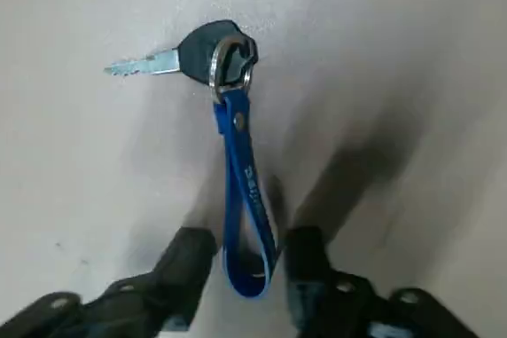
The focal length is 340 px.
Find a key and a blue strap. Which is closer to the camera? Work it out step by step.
Key: at (190, 58), depth ≈ 14.6 cm
Blue strap: at (251, 283), depth ≈ 17.0 cm
Compare the depths: 14.6 < 17.0
Answer: key
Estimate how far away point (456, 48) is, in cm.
15.4
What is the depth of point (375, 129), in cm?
16.0
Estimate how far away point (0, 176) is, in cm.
15.9
